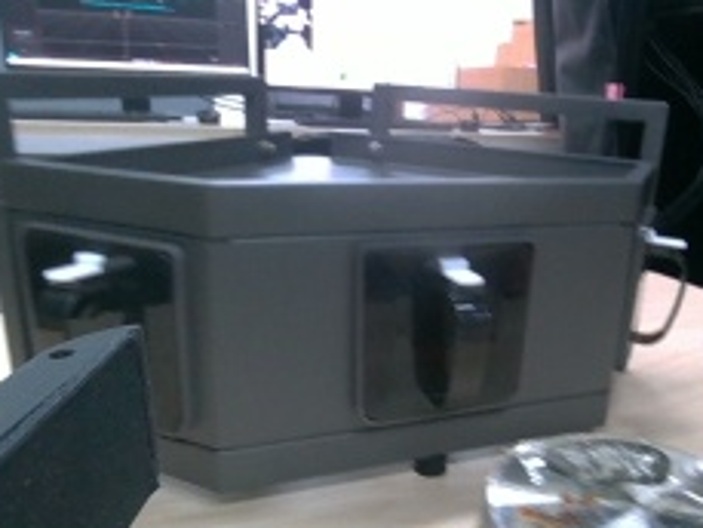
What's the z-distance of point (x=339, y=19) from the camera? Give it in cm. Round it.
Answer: 195 cm
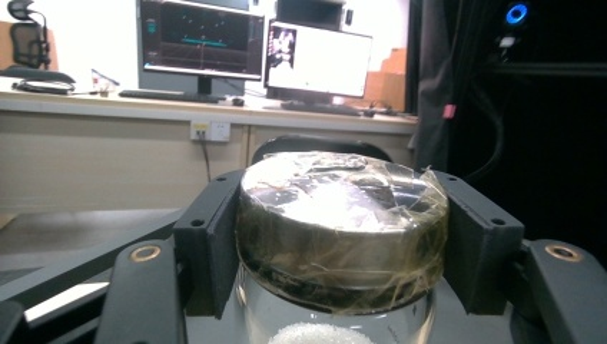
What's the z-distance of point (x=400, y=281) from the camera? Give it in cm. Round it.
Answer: 7 cm
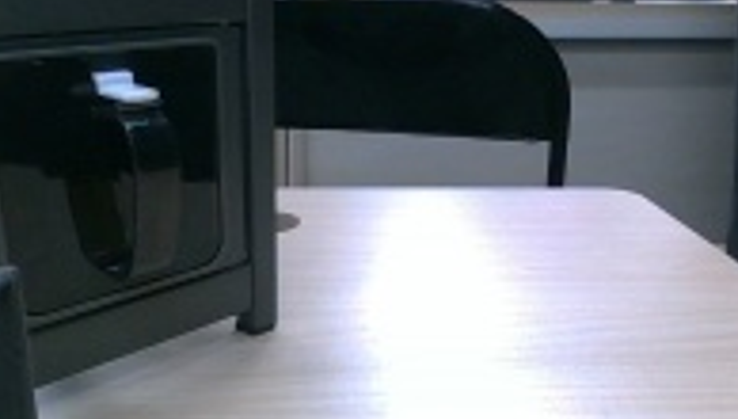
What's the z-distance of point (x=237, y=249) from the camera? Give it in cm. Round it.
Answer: 22 cm
